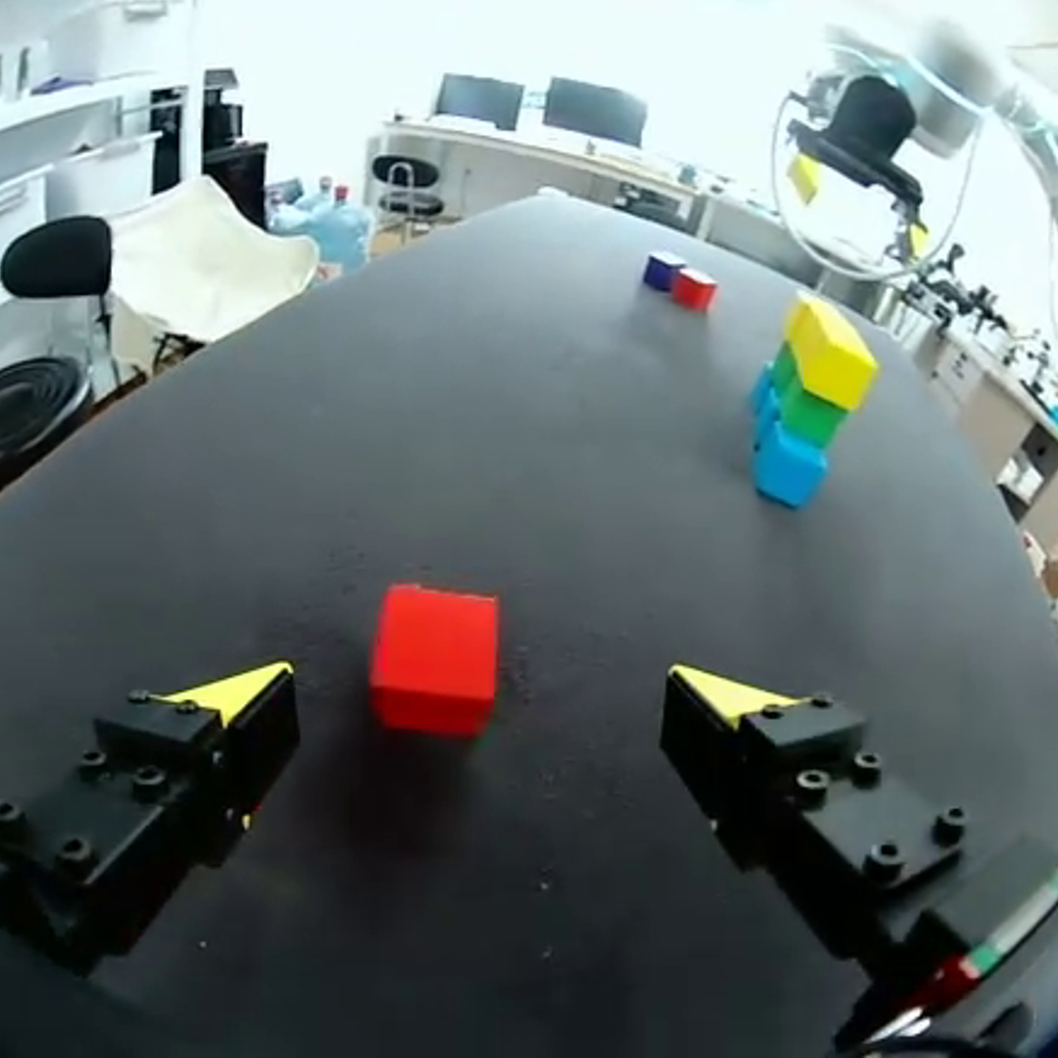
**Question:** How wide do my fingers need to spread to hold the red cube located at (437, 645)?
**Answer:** 1.2 inches

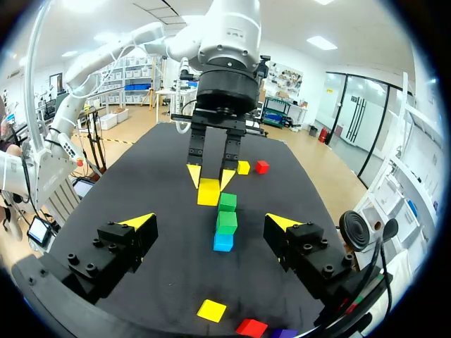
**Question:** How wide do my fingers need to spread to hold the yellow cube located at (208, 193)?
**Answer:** 1.2 inches

